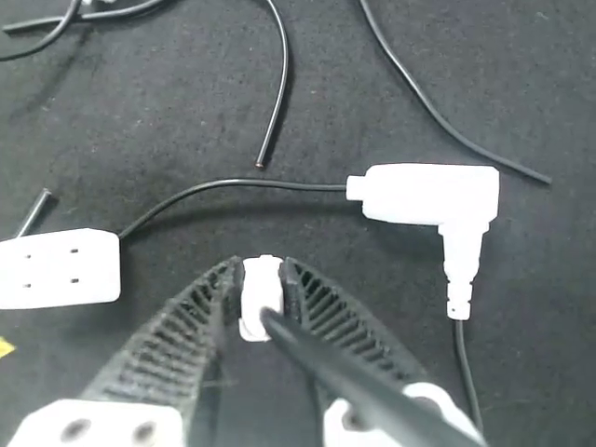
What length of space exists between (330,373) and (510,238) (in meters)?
0.129

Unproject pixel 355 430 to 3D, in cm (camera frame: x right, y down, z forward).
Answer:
(1.1, 3.7, 7.4)

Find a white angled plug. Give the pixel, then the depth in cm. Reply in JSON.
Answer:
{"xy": [428, 196], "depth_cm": 16.2}

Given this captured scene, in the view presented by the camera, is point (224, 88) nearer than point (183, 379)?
No

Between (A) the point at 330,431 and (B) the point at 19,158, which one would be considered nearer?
(A) the point at 330,431

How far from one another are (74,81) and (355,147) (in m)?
0.143

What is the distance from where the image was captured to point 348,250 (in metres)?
0.184

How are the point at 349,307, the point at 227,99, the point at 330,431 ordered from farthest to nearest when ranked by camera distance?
1. the point at 227,99
2. the point at 349,307
3. the point at 330,431

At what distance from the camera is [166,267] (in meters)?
0.188

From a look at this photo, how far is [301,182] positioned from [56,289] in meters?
0.109

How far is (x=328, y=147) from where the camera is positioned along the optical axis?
0.194 m

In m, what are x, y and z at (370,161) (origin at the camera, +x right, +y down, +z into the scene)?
(0.035, -0.025, 0.191)

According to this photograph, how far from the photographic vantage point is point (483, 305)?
174mm

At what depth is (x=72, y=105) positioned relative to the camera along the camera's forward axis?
8.22 inches

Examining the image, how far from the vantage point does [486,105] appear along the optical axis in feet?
0.632

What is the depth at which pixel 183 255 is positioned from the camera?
0.619 feet

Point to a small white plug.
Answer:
(253, 318)

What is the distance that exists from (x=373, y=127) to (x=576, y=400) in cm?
13.8

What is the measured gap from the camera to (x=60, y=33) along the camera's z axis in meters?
0.216
